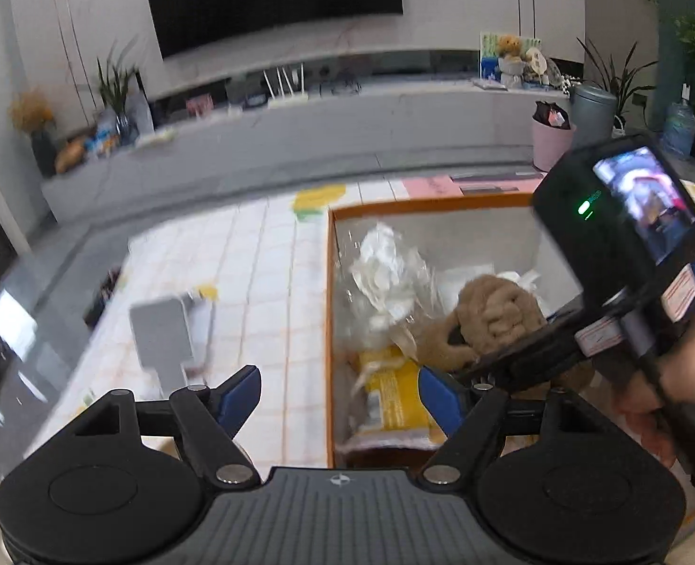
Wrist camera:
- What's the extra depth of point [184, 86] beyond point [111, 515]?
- Depth difference is 1.472 metres.
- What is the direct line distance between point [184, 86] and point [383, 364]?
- Approximately 1.883 metres.
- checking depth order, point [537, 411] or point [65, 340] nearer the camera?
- Point [537, 411] is in front.
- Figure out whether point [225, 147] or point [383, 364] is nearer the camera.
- Looks like point [383, 364].
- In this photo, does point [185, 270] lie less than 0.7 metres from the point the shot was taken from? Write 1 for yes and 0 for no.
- 1
